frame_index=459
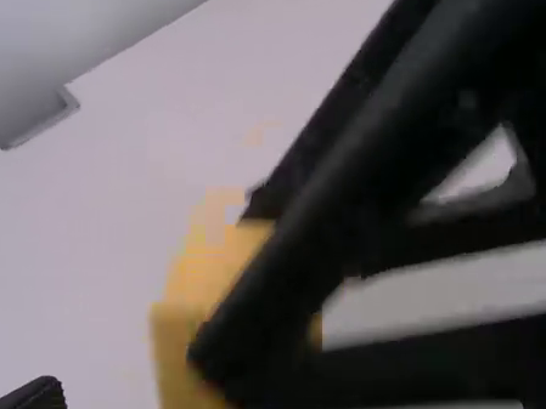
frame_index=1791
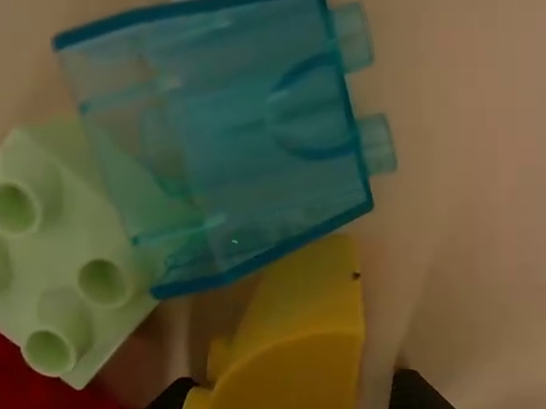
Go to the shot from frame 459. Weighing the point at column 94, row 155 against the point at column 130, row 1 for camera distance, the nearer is the point at column 94, row 155.
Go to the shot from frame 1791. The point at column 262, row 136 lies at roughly 2.4 in from the camera.
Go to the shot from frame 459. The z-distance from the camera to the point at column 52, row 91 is 15.7 in.
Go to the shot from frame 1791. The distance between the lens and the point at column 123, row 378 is 4.1 in.
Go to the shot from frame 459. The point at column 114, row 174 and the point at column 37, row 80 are 5.0 in apart.
